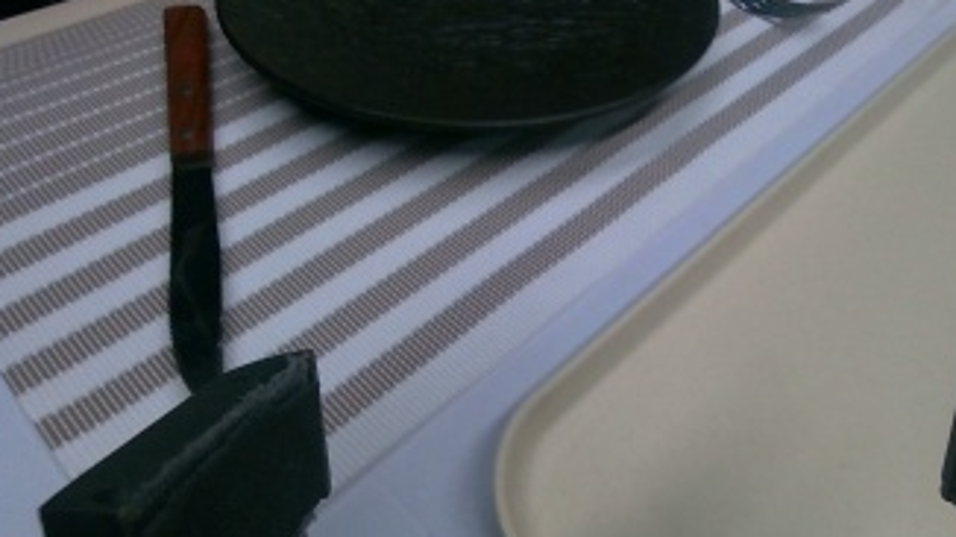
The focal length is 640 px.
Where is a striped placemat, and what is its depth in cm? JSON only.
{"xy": [414, 245], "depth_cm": 21.2}
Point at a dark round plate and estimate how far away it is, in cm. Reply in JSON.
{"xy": [438, 54], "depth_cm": 26.1}
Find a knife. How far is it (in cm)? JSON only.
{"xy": [195, 286], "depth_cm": 18.8}
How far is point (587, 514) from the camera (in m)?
0.161
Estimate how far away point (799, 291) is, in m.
0.209
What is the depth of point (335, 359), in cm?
18.4
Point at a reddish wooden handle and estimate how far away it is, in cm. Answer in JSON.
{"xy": [183, 16], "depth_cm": 25.9}
